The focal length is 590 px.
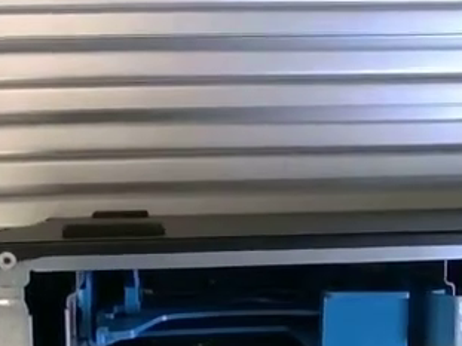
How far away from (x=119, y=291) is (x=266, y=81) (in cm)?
17.8

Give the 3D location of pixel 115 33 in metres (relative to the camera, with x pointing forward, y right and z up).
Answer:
(0.328, -0.065, 0.077)

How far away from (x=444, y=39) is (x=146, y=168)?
0.186m

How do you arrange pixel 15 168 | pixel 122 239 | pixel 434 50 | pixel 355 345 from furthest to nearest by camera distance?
pixel 434 50 > pixel 15 168 > pixel 355 345 > pixel 122 239

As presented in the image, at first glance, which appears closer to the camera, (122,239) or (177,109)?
(122,239)

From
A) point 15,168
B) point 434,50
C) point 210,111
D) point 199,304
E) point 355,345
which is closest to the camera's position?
point 355,345

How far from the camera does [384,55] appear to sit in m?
0.355

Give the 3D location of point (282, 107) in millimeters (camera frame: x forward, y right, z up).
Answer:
(343, 28, 36)

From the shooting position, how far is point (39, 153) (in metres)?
0.318

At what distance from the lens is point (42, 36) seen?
1.051 ft

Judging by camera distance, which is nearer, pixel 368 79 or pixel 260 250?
pixel 260 250

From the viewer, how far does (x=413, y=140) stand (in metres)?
0.356

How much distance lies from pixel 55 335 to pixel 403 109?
256 mm

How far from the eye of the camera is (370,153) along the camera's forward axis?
1.152 feet

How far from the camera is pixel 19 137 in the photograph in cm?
31.6

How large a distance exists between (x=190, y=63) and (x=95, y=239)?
0.194m

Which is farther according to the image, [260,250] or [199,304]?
[199,304]

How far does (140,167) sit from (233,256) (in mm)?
179

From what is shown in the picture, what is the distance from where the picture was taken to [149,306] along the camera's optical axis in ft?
0.648

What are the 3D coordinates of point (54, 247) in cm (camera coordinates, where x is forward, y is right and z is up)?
(15.1, -4.7, -2.0)

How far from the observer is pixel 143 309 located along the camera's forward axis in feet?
0.640

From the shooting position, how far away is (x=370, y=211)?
1.150 ft

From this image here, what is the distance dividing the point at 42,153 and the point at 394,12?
214mm
